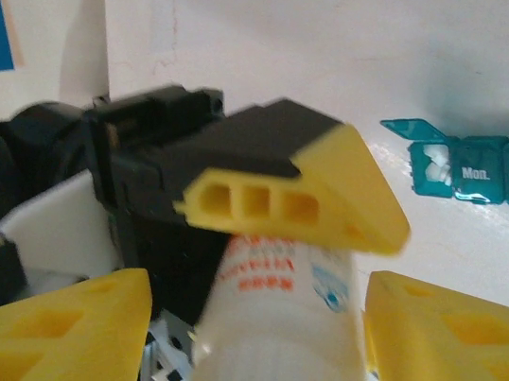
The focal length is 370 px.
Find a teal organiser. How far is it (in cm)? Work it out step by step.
Pixel: (479, 170)
Edges: (465, 200), (473, 136)
Apparent size = √((473 − 465)² + (200 − 136)²) = 64 px
Physical size ≈ 4.1 cm
Depth = focal length × physical size ÷ apparent size = 370 × 4.1 ÷ 64 = 23.7 cm
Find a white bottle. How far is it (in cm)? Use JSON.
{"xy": [277, 323], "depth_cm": 8.1}
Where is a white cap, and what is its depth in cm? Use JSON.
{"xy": [258, 357], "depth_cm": 7.5}
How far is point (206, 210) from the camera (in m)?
0.108
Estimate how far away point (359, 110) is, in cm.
30.0
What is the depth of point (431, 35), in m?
0.244
